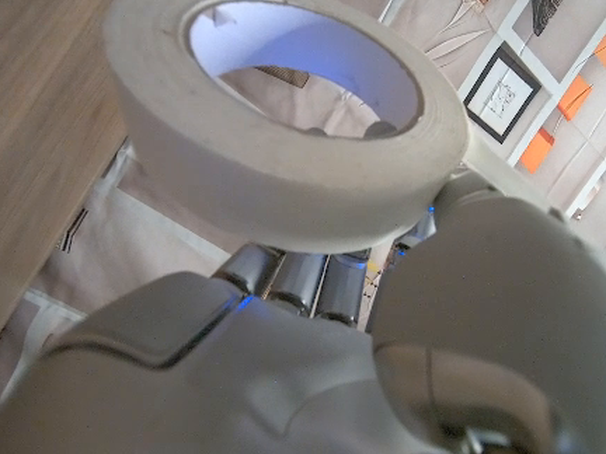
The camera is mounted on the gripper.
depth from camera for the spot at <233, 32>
5.0 in
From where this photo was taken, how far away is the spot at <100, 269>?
19.7 in
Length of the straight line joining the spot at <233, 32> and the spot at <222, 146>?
2.8 in
